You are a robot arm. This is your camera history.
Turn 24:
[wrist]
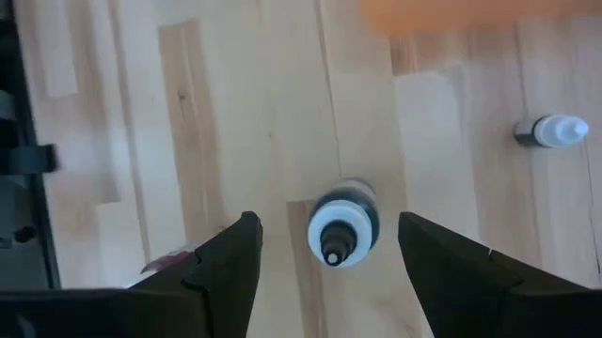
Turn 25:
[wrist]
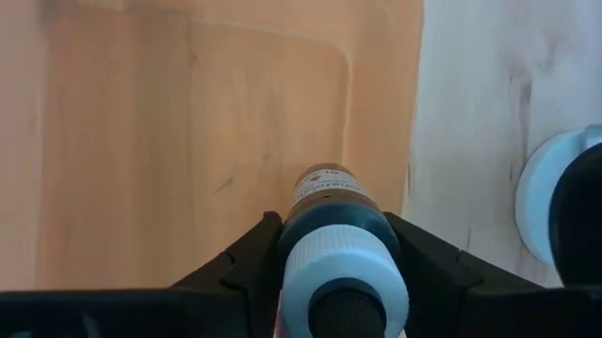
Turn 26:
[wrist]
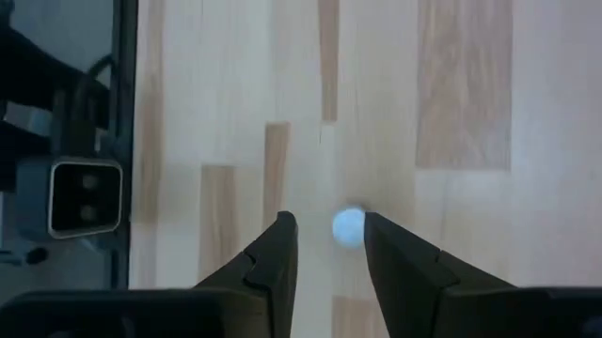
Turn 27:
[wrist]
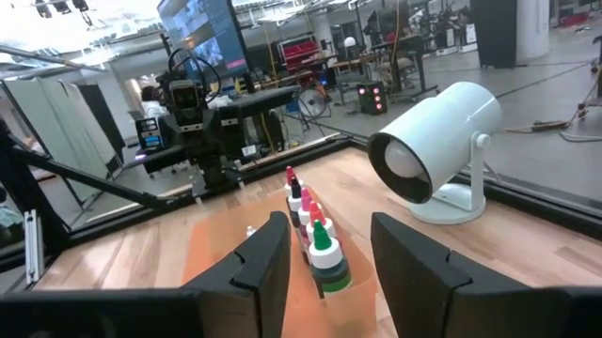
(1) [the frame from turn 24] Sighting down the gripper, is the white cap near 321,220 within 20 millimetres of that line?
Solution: Yes.
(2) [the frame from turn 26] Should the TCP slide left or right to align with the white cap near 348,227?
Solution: I'm going with right.
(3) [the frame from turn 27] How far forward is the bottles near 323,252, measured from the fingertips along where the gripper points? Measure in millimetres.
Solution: I'd say 122 millimetres.
